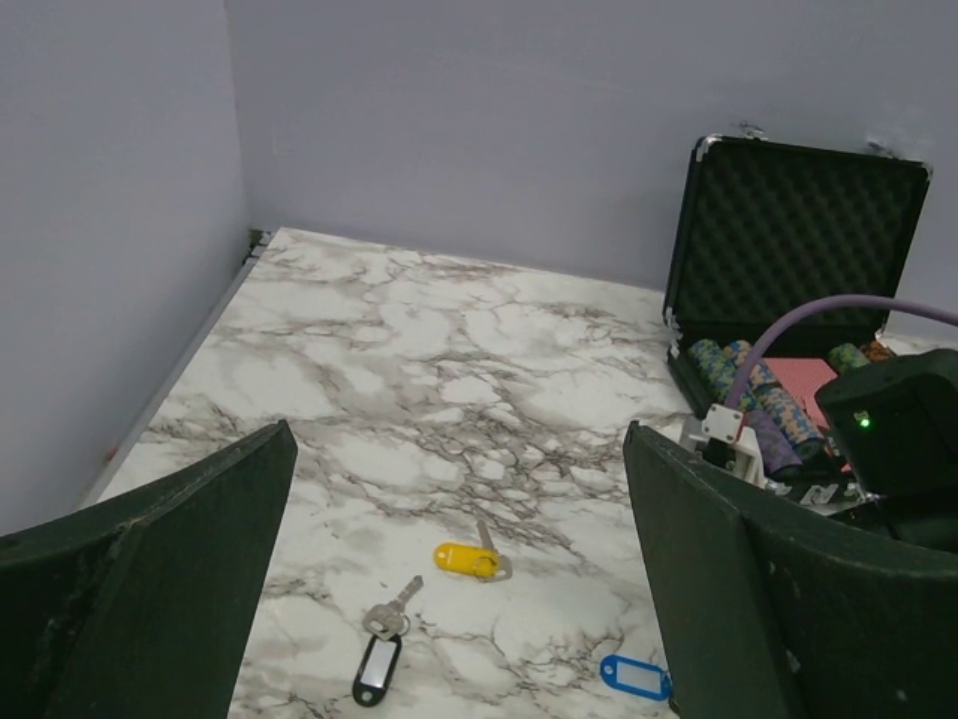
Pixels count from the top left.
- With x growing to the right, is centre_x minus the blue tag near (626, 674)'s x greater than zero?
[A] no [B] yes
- [A]
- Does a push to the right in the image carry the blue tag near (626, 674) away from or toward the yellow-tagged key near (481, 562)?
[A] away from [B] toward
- [A]
